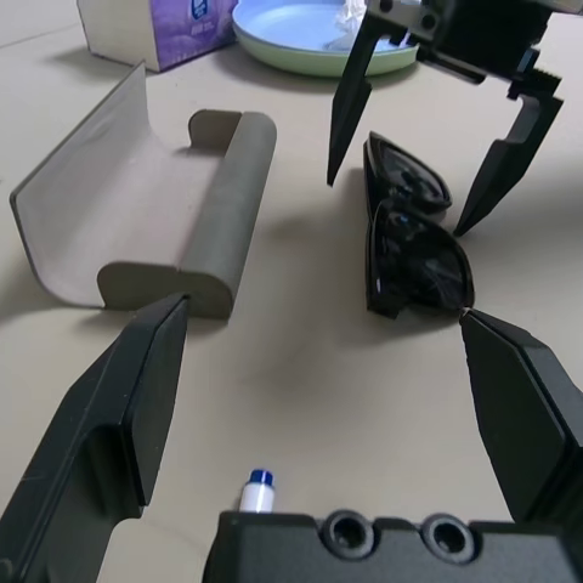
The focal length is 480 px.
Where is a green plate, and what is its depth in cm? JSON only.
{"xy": [309, 55], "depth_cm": 38.7}
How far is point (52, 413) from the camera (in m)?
0.180
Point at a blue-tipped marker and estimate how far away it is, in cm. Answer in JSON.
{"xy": [256, 486], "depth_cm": 15.5}
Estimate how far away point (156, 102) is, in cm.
37.3
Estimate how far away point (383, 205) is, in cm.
24.2
